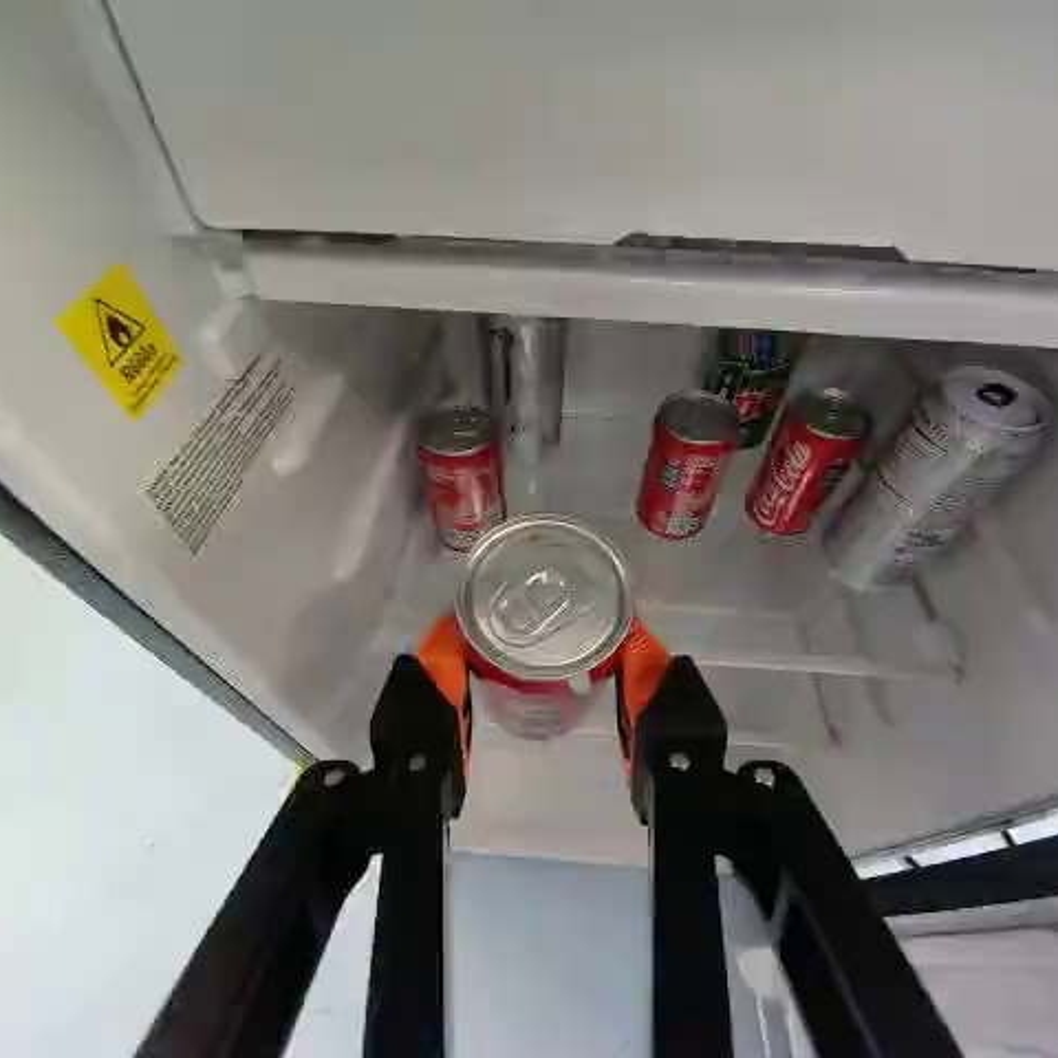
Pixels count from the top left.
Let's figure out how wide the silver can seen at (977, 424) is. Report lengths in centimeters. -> Roughly 6.2 centimeters
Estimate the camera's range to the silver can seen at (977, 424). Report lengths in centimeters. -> Roughly 27.3 centimeters
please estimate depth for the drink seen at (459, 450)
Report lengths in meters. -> Roughly 0.344 meters
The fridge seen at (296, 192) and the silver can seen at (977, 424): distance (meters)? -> Roughly 0.323 meters
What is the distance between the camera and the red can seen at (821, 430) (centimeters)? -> Roughly 34.8 centimeters
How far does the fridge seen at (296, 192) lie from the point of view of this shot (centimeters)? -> Roughly 14.8 centimeters
